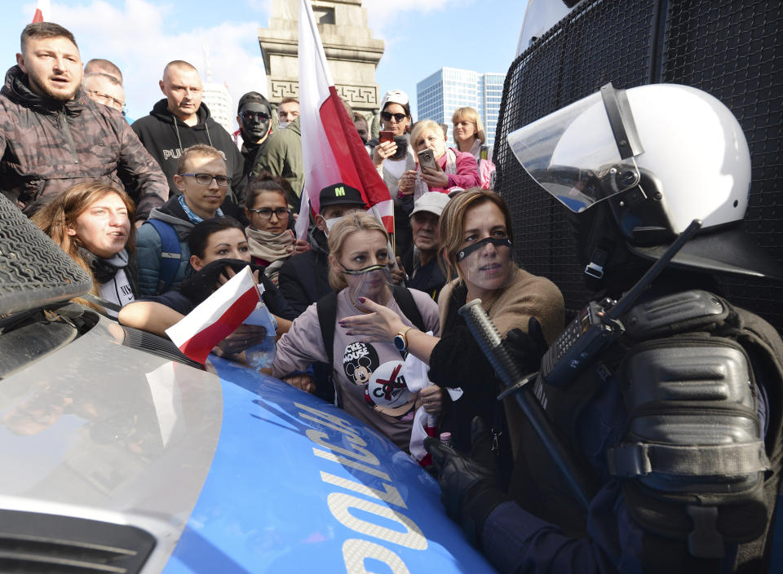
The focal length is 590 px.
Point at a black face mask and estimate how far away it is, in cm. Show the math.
Position in the image: (211, 276)
Edges: (179, 291), (262, 266)
Apparent size = √((262 − 179)² + (291 − 266)²) = 87 px
True size ≈ 26.4 cm
Distance = focal length × true size ÷ apparent size = 590 × 26.4 ÷ 87 = 179.0 cm
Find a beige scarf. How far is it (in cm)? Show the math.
Position in the image: (271, 249)
Edges: (253, 227), (281, 266)
Apparent size = √((281 − 253)² + (266 − 227)²) = 48 px
True size ≈ 21.5 cm
Distance = focal length × true size ÷ apparent size = 590 × 21.5 ÷ 48 = 264.3 cm
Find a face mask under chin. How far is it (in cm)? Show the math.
Position in the image: (369, 284)
Edges: (348, 284), (391, 284)
Apparent size = 391 − 348 = 43 px
True size ≈ 13.6 cm
Distance = focal length × true size ÷ apparent size = 590 × 13.6 ÷ 43 = 186.6 cm
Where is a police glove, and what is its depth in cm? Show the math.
Position in the image: (466, 482)
Edges: (473, 420), (478, 545)
Apparent size = √((478 − 473)² + (545 − 420)²) = 125 px
True size ≈ 27.2 cm
Distance = focal length × true size ÷ apparent size = 590 × 27.2 ÷ 125 = 128.4 cm
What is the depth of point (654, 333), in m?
0.967
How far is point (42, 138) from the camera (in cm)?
229.7
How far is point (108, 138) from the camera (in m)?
2.486
